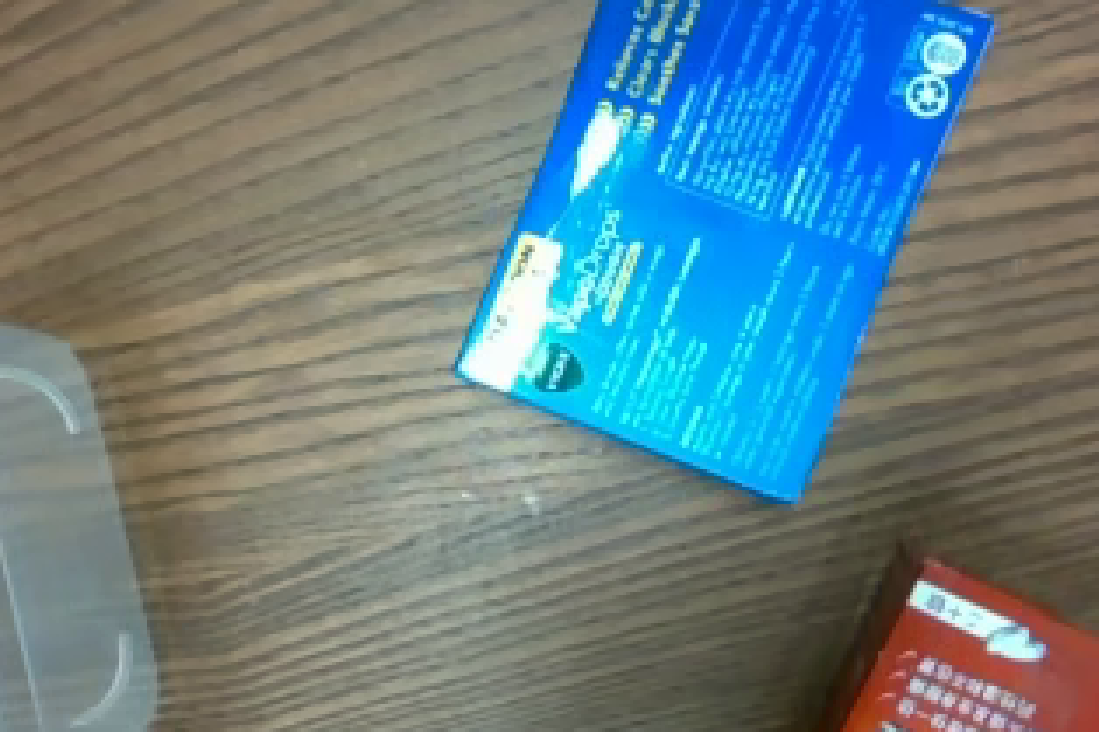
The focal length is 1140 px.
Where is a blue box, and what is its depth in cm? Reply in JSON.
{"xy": [768, 85], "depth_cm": 24.6}
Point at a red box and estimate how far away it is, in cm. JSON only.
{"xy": [1002, 726], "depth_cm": 23.9}
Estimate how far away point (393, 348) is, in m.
0.292
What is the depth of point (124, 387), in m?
0.305
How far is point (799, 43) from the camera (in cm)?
24.5
